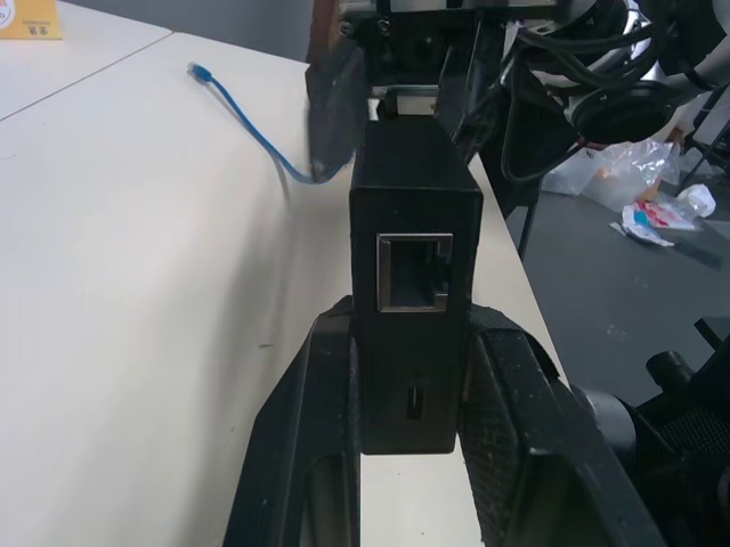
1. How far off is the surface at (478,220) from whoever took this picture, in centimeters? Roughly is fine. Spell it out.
seven centimetres
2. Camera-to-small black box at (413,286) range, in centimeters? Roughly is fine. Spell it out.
eight centimetres
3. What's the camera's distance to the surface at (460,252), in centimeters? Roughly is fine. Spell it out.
seven centimetres
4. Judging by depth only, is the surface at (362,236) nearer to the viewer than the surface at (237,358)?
yes
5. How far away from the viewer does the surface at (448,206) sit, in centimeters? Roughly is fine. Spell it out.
seven centimetres
